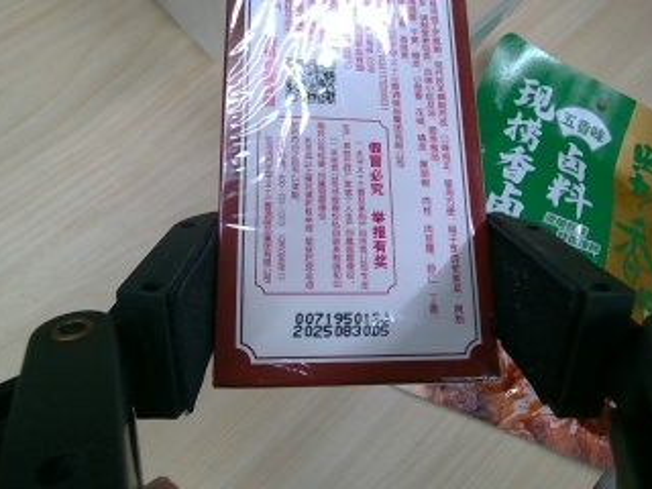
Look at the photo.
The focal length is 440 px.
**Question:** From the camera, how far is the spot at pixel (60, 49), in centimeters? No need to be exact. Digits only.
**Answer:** 25

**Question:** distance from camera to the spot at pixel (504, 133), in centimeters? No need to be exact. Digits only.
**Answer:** 27

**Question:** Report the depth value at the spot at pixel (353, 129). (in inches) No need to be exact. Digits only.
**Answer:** 4

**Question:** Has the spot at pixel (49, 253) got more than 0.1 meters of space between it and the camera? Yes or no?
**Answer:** yes

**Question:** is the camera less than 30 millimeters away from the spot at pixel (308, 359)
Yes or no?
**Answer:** no

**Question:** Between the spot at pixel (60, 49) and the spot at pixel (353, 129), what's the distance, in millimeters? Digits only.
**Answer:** 240

